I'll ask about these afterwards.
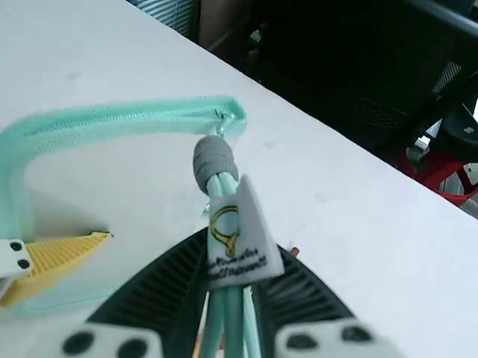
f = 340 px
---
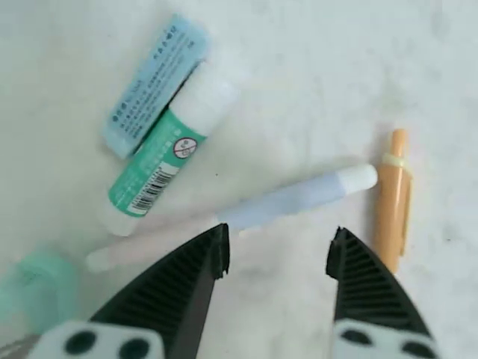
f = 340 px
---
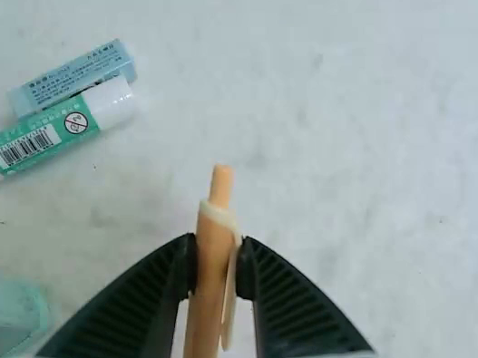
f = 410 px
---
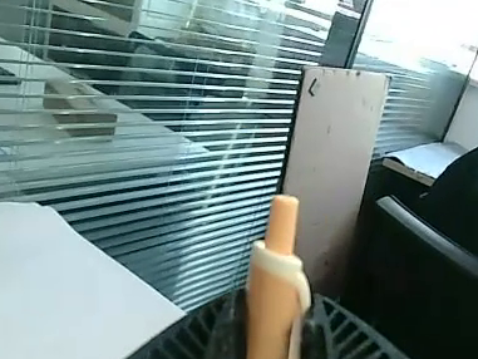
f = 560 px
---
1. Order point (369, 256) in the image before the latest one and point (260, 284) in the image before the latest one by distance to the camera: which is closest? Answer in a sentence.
Of point (369, 256) in the image before the latest one and point (260, 284) in the image before the latest one, the camera is closer to point (260, 284) in the image before the latest one.
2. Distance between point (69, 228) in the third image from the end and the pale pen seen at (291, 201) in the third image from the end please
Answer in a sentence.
The distance from point (69, 228) in the third image from the end to the pale pen seen at (291, 201) in the third image from the end is 11.6 centimetres.
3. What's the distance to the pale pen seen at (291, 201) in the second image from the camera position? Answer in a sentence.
The estimated depth of the pale pen seen at (291, 201) in the second image from the camera is 15.7 centimetres.
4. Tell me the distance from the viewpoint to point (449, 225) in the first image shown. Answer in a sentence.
The photo places point (449, 225) in the first image shown at a depth of 47.5 centimetres.
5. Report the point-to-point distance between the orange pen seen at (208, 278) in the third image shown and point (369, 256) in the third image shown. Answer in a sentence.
Measured in 3D, the distance from the orange pen seen at (208, 278) in the third image shown to point (369, 256) in the third image shown is 9.8 centimetres.
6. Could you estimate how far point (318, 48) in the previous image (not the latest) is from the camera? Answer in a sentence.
Point (318, 48) in the previous image (not the latest) sits 23.8 centimetres from the camera.
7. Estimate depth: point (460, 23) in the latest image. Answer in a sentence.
Relative to the camera, point (460, 23) in the latest image sits at a depth of 179.1 centimetres.
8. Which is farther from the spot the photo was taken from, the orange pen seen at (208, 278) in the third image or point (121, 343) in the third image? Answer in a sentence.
Out of the orange pen seen at (208, 278) in the third image and point (121, 343) in the third image, the one further from the camera is the orange pen seen at (208, 278) in the third image.
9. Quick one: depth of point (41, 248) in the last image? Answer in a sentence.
The camera sees point (41, 248) in the last image at a depth of 75.4 centimetres.
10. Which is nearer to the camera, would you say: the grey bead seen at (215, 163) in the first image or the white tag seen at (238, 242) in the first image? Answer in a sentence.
The grey bead seen at (215, 163) in the first image and the white tag seen at (238, 242) in the first image differ in depth, and the closer of them is the white tag.
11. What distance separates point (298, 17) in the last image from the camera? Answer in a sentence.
By my estimate, point (298, 17) in the last image is 124.7 centimetres from the camera.
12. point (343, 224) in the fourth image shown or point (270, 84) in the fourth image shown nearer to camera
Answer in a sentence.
Between point (343, 224) in the fourth image shown and point (270, 84) in the fourth image shown, the one more in the foreground is point (270, 84) in the fourth image shown.
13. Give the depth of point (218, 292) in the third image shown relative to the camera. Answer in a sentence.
The distance between the camera and point (218, 292) in the third image shown comes out to 13.5 centimetres.
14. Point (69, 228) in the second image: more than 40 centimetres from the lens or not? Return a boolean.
false
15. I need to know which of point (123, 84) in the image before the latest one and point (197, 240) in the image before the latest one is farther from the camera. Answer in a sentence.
For point (123, 84) in the image before the latest one versus point (197, 240) in the image before the latest one, the deeper object is point (123, 84) in the image before the latest one.
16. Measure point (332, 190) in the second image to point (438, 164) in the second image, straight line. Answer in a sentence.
distance from point (332, 190) in the second image to point (438, 164) in the second image is roughly 4.6 centimetres
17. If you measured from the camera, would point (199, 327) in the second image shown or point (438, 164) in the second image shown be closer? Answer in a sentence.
Of point (438, 164) in the second image shown and point (199, 327) in the second image shown, the one nearer the lens is point (199, 327) in the second image shown.
